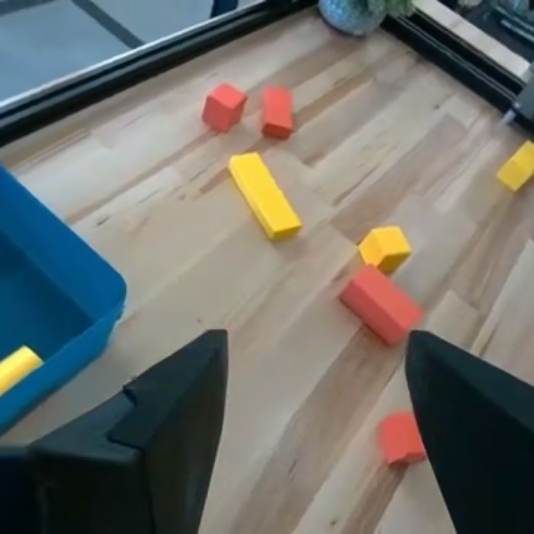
<question>The arm sets a ruler down so it separates the small yellow block at (270, 206) from the red-orange block at (373, 297). Which side of the ruler is the red-orange block at (373, 297) on in the image, left or right?</question>
<answer>Right.</answer>
<question>Suppose the photo fades out column by column, beginning on the right. Is the red-orange block at (373, 297) gone before the middle of the picture?</question>
<answer>Yes.</answer>
<question>Which of the small yellow block at (270, 206) or the red-orange block at (373, 297) survives longer if the picture is cropped upward from its bottom?</question>
<answer>The small yellow block.</answer>
